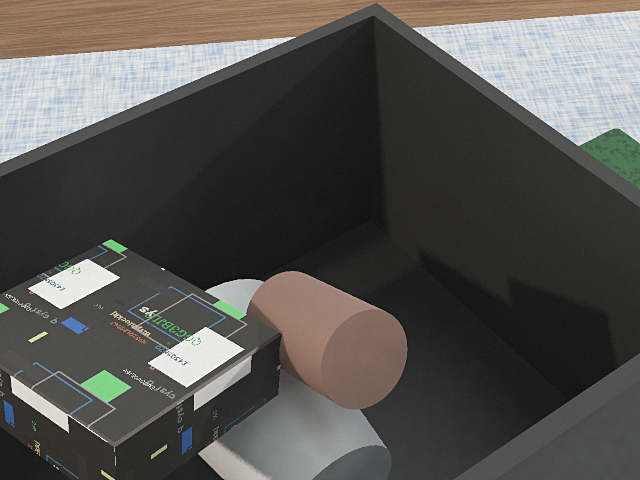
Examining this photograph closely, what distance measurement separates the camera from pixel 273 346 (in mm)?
348

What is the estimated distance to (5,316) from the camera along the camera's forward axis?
34.5 centimetres

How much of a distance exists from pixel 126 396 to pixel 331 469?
0.267 ft

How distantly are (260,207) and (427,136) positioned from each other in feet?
0.261

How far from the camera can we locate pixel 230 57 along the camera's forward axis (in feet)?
2.053

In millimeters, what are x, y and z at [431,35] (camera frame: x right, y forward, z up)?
(66, 637, 122)

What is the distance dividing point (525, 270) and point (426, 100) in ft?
0.261

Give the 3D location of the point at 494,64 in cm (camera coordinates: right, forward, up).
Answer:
(10.0, 61.5, 10.1)

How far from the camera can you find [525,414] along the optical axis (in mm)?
439

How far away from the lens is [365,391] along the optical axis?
0.342m

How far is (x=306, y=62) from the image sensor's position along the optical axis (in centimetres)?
43.2

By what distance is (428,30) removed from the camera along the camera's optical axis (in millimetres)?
641

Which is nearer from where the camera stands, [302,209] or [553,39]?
[302,209]

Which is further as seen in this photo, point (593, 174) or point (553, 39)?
point (553, 39)

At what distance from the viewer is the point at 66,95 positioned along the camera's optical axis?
1.979 ft

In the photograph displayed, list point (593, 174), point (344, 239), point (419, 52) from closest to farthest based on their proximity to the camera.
point (593, 174) → point (419, 52) → point (344, 239)

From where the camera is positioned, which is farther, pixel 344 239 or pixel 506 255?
pixel 344 239

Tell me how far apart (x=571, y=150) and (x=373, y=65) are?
112 millimetres

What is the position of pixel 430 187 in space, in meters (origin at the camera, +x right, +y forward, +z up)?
(0.048, 0.462, 0.023)

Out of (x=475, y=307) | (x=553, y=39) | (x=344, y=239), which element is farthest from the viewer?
(x=553, y=39)

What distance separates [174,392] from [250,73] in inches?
5.82

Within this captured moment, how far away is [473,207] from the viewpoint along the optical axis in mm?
440

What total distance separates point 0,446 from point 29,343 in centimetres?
11.8
